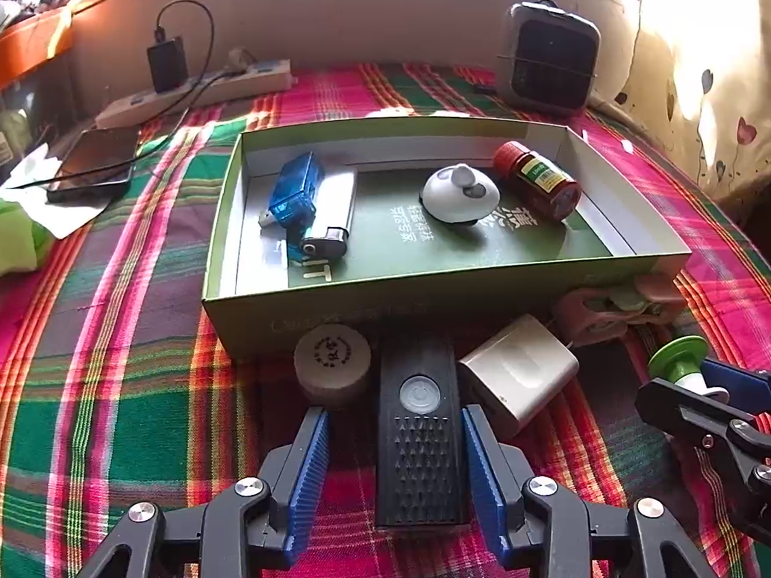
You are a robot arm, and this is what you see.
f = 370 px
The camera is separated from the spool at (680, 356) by 5.0 in.
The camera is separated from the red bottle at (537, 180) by 7.8 in.
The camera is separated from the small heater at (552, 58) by 12.1 in.
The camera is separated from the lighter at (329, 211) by 7.4 in.
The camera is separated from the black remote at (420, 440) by 4.2 in.
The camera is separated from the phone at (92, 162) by 8.7 in.
